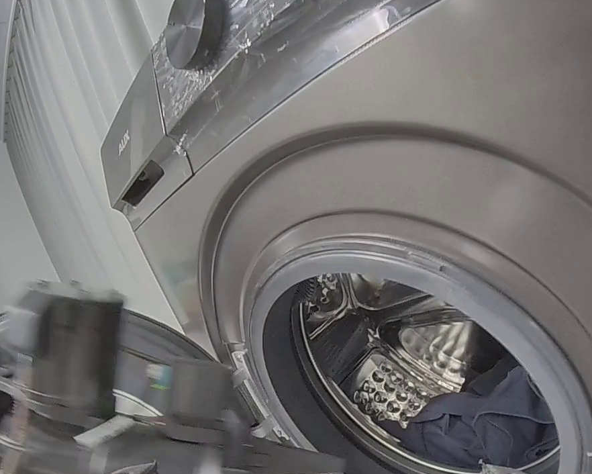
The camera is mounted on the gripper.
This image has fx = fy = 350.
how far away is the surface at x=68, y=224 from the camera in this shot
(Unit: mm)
The depth is 2377 millimeters.
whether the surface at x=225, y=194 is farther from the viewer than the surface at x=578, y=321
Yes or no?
Yes.
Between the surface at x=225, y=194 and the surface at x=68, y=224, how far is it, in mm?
My estimate is 2669 millimeters.
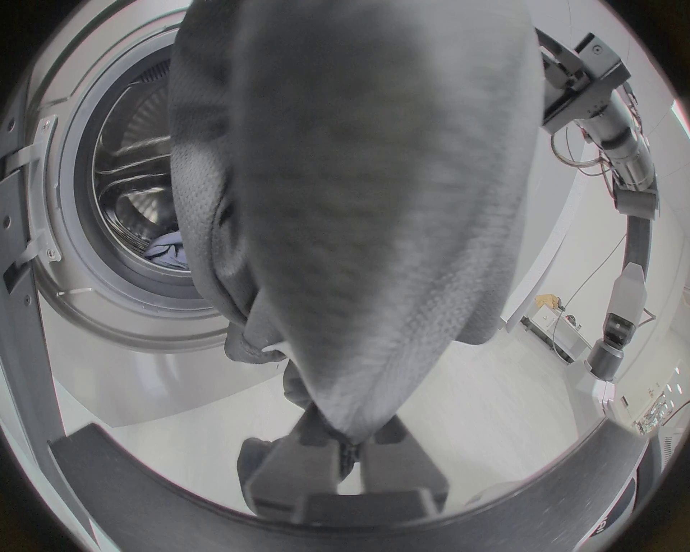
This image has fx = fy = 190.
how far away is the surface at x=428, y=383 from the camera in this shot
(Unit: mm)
The depth is 619 millimeters.
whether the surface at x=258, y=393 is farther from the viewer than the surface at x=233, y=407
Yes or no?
Yes.
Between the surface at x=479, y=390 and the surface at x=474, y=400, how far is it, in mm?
My estimate is 89 millimeters.
